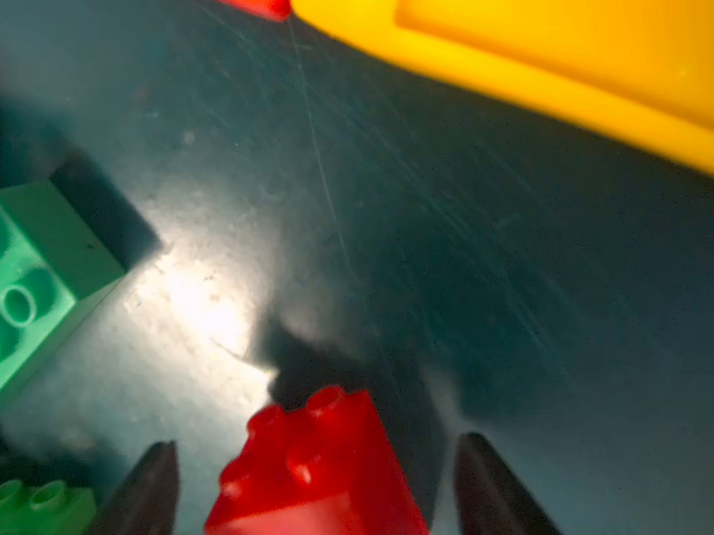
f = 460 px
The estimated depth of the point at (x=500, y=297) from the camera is 10 cm.
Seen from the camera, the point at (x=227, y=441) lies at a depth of 12 cm.
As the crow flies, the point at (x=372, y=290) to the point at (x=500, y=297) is 3 cm.
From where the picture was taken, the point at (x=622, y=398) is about 11 cm away.
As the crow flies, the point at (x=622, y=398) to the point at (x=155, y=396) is 11 cm.
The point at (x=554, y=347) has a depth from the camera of 11 cm.
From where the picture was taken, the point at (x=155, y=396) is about 12 cm away.
